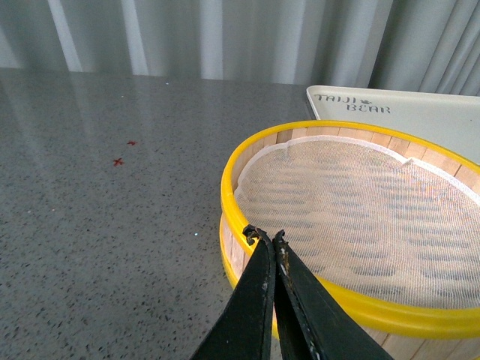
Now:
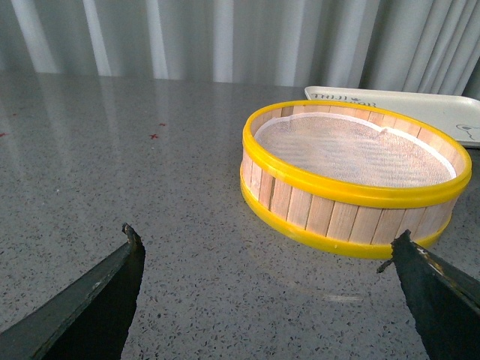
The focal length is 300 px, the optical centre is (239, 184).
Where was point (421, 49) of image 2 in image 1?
[444, 41]
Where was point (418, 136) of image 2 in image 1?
[456, 176]
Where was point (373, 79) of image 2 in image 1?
[385, 75]
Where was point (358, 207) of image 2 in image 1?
[389, 334]
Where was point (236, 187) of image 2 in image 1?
[215, 248]
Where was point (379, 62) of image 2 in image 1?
[393, 56]
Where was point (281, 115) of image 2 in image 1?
[276, 141]
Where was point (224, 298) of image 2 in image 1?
out of view
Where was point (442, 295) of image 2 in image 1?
on the gripper
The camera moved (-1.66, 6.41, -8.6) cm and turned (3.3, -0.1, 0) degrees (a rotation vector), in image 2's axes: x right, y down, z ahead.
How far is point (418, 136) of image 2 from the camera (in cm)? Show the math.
In image 1: (456, 176)
Lens distortion: small
Corrected for the turn = (456, 176) rotated by (-3.3, 0.1, 0) degrees = (457, 193)
Parallax in y = 193 − 136 = 57 px
Pixels from centre = 193 − 184 = 9 px
Depth = (focal length × move down − pixels from centre × move ahead) / parallax = (300 × 6.41 − 9 × (-8.6)) / 57 = (1923 − (-77.4)) / 57 = 2000.4 / 57 = 35.1 cm
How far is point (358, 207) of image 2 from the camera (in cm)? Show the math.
In image 1: (389, 334)
Lens distortion: small
Corrected for the turn = (389, 334) rotated by (-3.3, 0.1, 0) degrees = (394, 356)
Parallax in y = 356 − 207 = 149 px
Pixels from centre = 356 − 184 = 172 px
Depth = (focal length × move down − pixels from centre × move ahead) / parallax = (300 × 6.41 − 172 × (-8.6)) / 149 = (1923 − (-1479.2)) / 149 = 3402.2 / 149 = 22.8 cm
